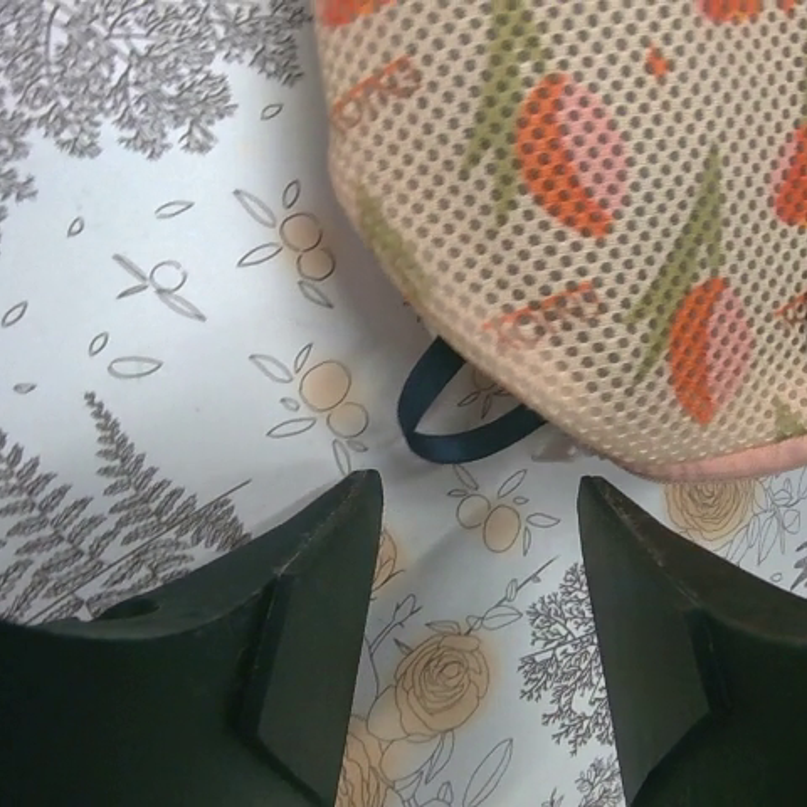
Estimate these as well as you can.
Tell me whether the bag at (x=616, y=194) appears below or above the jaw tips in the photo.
Above.

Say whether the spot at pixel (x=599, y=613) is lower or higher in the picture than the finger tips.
Lower.

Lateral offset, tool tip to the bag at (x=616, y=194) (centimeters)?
2.6 centimeters to the right.

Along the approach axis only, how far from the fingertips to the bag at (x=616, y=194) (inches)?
1.2 inches.

